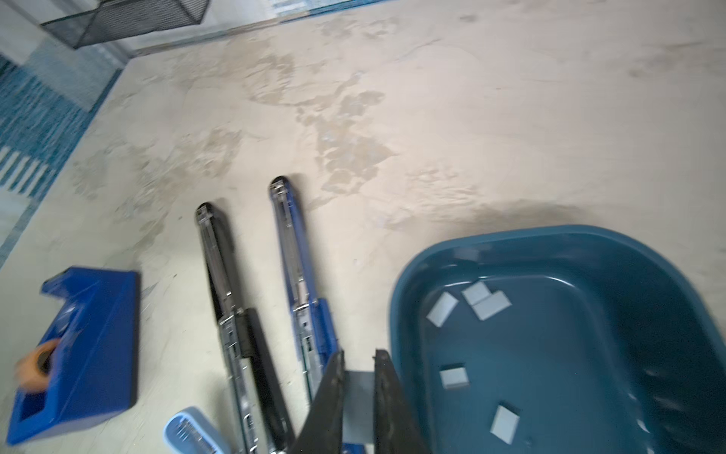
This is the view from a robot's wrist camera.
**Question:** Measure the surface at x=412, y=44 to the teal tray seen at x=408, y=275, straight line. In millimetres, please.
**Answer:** 318 mm

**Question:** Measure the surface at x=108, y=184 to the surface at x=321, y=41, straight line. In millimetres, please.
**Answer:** 423 mm

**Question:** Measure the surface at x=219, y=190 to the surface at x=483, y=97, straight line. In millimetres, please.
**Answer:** 352 mm

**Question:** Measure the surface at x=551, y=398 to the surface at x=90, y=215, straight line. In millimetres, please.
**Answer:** 635 mm

